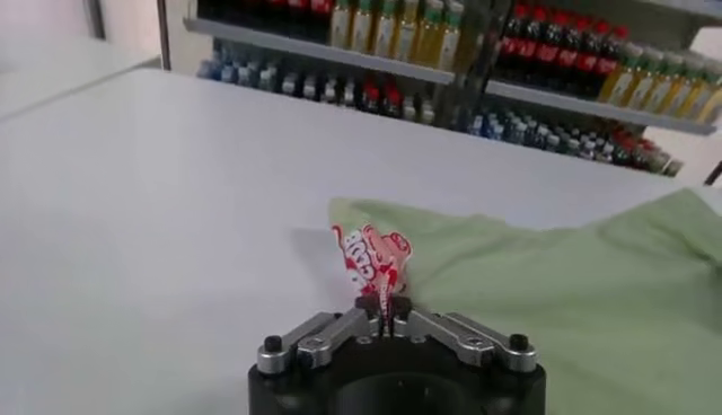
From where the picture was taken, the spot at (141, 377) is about 17 cm away.
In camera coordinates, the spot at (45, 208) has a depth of 24 cm.
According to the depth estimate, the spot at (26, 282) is 19 cm from the camera.
